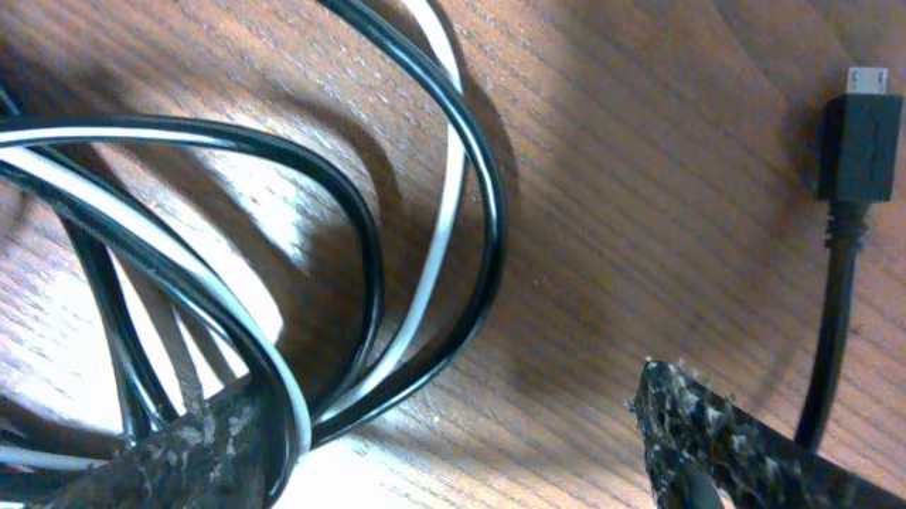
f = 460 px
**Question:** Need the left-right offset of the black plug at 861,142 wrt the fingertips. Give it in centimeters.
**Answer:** right by 8.3 cm

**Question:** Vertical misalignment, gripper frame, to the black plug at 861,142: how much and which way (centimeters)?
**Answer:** up by 5.3 cm

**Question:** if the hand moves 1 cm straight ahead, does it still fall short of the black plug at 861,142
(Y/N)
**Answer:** Y

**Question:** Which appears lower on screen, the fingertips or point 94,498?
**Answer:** point 94,498

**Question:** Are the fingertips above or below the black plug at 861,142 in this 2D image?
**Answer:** below

